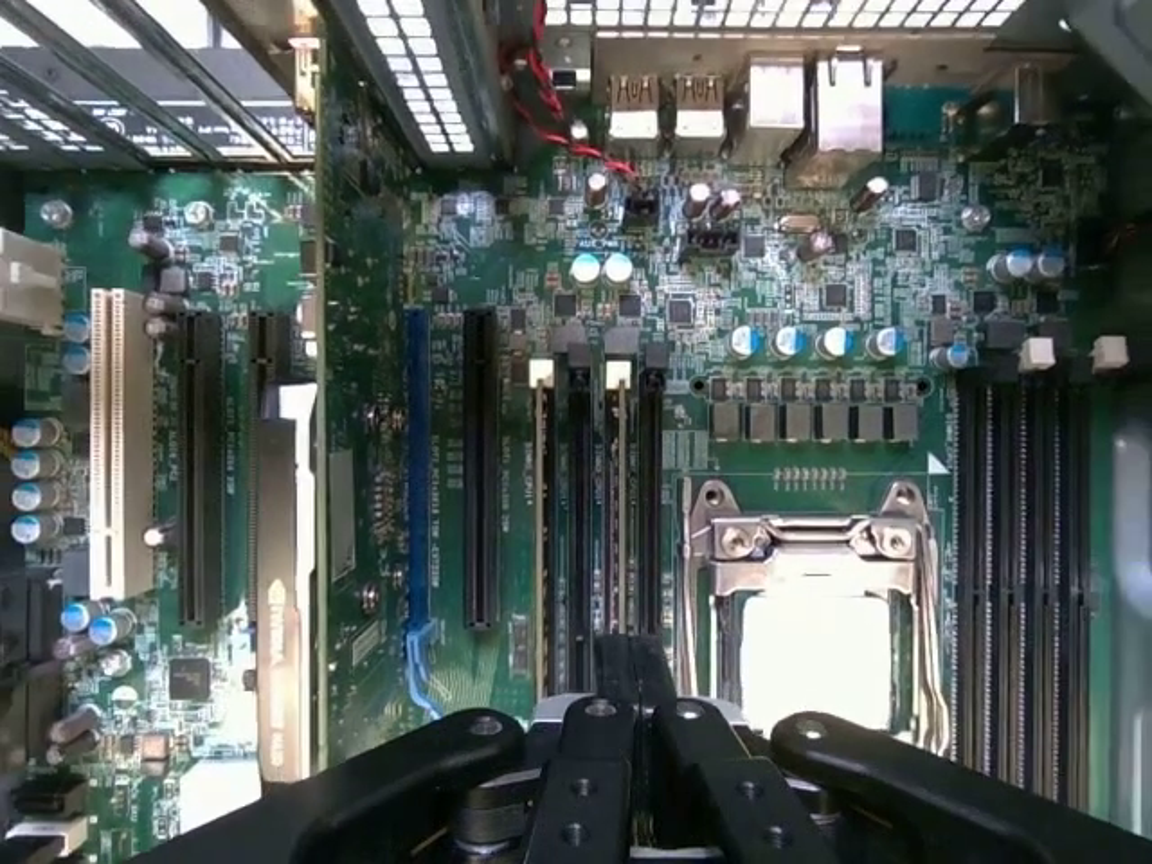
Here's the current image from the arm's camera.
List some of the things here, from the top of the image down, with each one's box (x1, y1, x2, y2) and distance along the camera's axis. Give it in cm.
- cylindrical capacitor: [585, 171, 610, 209]; 19.6 cm
- cylindrical capacitor: [850, 176, 889, 212]; 19.6 cm
- cylindrical capacitor: [682, 182, 711, 221]; 19.6 cm
- cylindrical capacitor: [709, 187, 742, 221]; 19.7 cm
- cylindrical capacitor: [986, 248, 1033, 284]; 20.1 cm
- cylindrical capacitor: [603, 252, 634, 288]; 20.0 cm
- white expansion slot: [90, 290, 155, 599]; 19.3 cm
- black memory slot: [463, 308, 500, 630]; 20.5 cm
- black memory slot: [176, 313, 225, 626]; 20.0 cm
- cylindrical capacitor: [727, 324, 761, 362]; 20.1 cm
- cylindrical capacitor: [815, 326, 853, 360]; 20.1 cm
- cylindrical capacitor: [770, 326, 805, 360]; 20.1 cm
- cylindrical capacitor: [866, 328, 904, 362]; 20.1 cm
- cylindrical capacitor: [11, 418, 65, 448]; 20.0 cm
- cylindrical capacitor: [11, 448, 65, 481]; 20.0 cm
- cylindrical capacitor: [11, 481, 63, 513]; 20.0 cm
- cylindrical capacitor: [11, 515, 63, 545]; 19.9 cm
- cylindrical capacitor: [59, 599, 108, 634]; 19.9 cm
- cylindrical capacitor: [88, 608, 137, 648]; 20.0 cm
- cylindrical capacitor: [49, 704, 103, 743]; 20.4 cm

